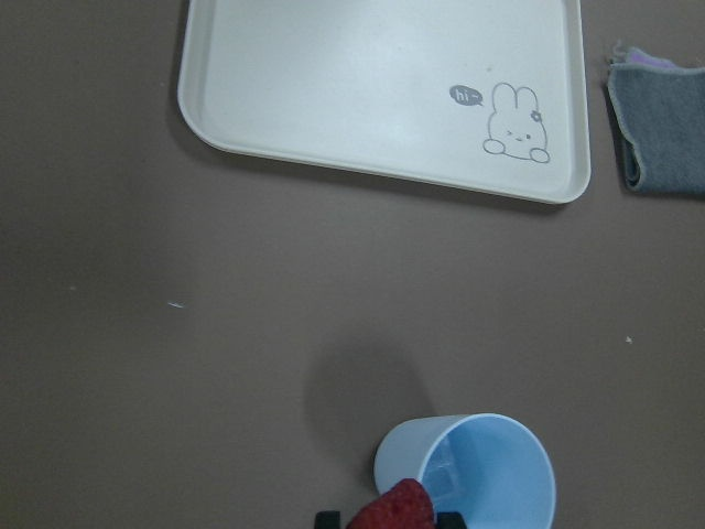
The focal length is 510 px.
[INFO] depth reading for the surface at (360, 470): 0.311m.
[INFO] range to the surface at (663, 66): 0.454m.
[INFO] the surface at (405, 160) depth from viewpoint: 0.361m.
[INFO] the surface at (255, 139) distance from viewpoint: 0.328m.
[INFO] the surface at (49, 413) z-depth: 0.267m.
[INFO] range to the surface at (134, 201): 0.301m.
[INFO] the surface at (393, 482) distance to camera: 0.274m.
